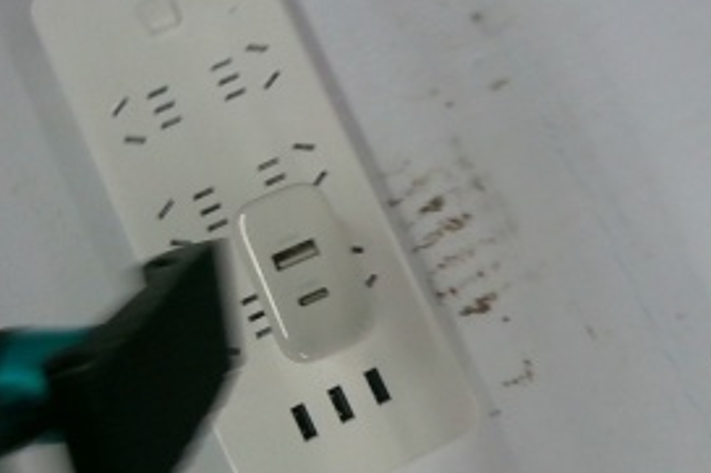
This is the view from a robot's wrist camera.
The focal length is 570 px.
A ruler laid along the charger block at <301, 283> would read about 6.1 centimetres.
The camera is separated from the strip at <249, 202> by 20.2 centimetres.
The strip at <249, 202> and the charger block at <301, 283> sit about 3.5 centimetres from each other.
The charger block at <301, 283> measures 3.5 centimetres across.
